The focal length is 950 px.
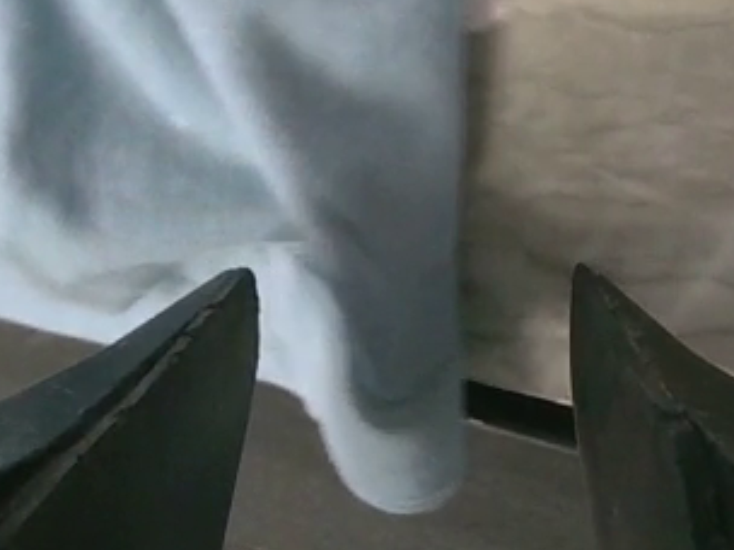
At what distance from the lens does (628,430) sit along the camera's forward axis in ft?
0.341

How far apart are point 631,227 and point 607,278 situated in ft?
0.034

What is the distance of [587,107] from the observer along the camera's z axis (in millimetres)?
129

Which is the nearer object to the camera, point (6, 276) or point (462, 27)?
point (462, 27)

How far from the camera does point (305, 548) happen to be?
232 mm

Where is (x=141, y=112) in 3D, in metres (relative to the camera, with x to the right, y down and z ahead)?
(-0.039, -0.028, 0.165)

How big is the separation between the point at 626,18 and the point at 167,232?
88 mm

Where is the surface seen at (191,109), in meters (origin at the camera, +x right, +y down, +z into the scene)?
(-0.029, -0.027, 0.157)

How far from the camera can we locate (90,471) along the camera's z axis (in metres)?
0.087

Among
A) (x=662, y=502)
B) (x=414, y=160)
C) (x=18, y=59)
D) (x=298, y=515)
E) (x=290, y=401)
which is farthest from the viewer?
(x=298, y=515)

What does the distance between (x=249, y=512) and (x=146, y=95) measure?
113mm

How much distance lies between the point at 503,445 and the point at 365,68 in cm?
7.9

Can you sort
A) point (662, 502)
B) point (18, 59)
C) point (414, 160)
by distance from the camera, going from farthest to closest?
point (18, 59), point (414, 160), point (662, 502)

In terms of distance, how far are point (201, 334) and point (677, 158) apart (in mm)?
67

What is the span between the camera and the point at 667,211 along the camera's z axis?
13.3 centimetres

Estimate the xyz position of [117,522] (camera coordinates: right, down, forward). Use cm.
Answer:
(-2.3, 2.3, 9.4)

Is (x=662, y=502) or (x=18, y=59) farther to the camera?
(x=18, y=59)

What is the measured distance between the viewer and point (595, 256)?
0.144 m

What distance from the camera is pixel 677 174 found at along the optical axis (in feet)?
0.421

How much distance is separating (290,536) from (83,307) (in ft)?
0.240

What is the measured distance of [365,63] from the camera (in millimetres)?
132

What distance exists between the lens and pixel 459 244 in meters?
0.156

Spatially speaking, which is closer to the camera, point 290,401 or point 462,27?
point 462,27
